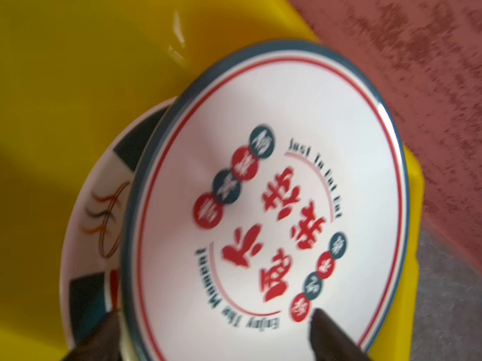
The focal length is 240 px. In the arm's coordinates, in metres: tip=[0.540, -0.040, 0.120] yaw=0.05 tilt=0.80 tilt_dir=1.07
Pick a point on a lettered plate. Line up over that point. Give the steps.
Lettered plate: pixel (264, 196)
Where the gripper would land: (182, 307)
Error right in the picture ≈ 0.048 m
Error up in the picture ≈ 0.055 m
Picture right, in the arm's axes = (cos(yaw), sin(yaw)) = (cos(0.05), sin(0.05)) = (0.999, 0.050)
Picture up, in the arm's axes = (-sin(yaw), cos(yaw)) = (-0.050, 0.999)
Move = error right × picture right + error up × picture up = 0.048 × (0.999, 0.050) + 0.055 × (-0.050, 0.999) = (0.045, 0.057) m
Goal = tip + move = (0.540, -0.040) + (0.045, 0.057) = (0.585, 0.017) m
Length of the move = √(0.045² + 0.057²) = 0.073 m
Already lined up (within 0.02 m)? 0.073 ≥ 0.02, so no
